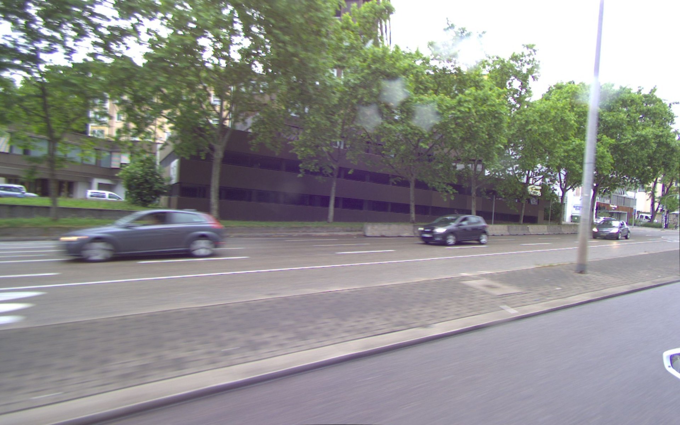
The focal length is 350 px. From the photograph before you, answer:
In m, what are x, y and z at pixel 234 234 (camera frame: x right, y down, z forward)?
(-3.49, 0.60, 11.30)

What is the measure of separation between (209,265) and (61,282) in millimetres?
2904

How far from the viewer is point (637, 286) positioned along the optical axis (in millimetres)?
7797

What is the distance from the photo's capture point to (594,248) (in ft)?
53.1

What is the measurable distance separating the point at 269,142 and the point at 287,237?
8040 mm

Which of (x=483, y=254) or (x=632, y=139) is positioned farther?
(x=632, y=139)

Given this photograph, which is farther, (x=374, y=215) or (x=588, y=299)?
(x=374, y=215)

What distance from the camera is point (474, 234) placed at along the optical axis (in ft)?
59.5

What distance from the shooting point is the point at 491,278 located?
7.08 metres

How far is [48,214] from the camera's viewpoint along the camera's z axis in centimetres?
1679

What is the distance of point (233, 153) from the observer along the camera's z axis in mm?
29729

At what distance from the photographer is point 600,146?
103 feet

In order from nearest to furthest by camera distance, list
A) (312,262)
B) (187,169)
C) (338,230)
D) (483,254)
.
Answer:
(312,262) < (483,254) < (338,230) < (187,169)

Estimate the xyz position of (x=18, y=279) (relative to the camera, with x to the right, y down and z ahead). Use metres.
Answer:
(-5.89, 1.13, 6.34)

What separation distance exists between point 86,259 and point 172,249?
80.3 inches

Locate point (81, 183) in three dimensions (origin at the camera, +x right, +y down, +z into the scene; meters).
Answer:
(-29.15, -3.43, 39.01)

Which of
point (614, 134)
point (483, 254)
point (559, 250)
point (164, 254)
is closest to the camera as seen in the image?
point (164, 254)

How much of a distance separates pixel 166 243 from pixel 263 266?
3608mm

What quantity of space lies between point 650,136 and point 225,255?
45.2 metres

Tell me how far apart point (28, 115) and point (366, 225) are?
18.3 metres

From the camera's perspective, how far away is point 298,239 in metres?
16.6

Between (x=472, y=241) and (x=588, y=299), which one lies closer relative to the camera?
(x=588, y=299)

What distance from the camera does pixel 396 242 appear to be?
16581 millimetres
